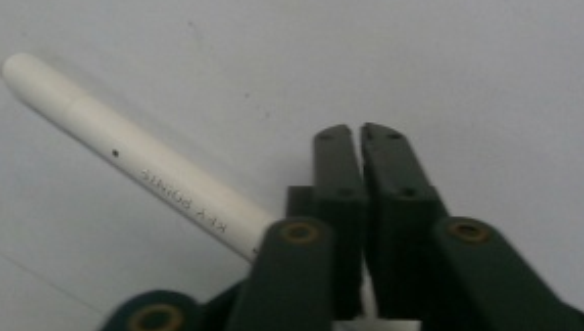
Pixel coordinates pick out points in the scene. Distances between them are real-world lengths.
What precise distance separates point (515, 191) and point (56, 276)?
0.134m

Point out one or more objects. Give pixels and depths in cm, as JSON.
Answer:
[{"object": "white pen", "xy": [133, 168], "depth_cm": 12.8}]

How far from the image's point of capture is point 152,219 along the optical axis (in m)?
0.134

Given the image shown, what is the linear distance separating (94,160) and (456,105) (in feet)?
0.367

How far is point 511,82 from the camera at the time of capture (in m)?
0.132

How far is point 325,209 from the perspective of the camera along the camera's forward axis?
7.5 cm

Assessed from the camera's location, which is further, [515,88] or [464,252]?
[515,88]

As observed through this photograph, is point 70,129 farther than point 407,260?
Yes

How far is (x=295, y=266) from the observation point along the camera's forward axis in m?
0.064

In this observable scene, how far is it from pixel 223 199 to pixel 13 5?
0.350ft

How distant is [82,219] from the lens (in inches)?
5.35

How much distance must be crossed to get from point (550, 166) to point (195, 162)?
0.105 metres

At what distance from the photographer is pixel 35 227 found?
13.7 cm

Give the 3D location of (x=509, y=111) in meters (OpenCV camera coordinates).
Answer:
(0.066, -0.016, 0.130)

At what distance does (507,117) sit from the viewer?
130mm

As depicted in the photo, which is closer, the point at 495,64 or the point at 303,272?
the point at 303,272

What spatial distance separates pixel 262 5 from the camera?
0.478 ft

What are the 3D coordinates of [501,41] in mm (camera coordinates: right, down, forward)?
(67, -39, 135)
